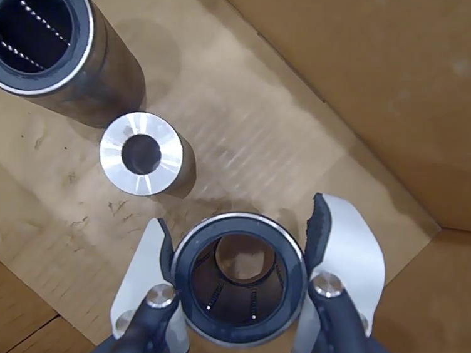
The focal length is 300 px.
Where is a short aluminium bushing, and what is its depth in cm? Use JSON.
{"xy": [142, 153], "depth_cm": 14.0}
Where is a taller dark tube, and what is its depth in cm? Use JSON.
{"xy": [31, 35], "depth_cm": 12.7}
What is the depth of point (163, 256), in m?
0.104
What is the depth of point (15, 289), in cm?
17.9
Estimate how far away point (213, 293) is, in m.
0.121
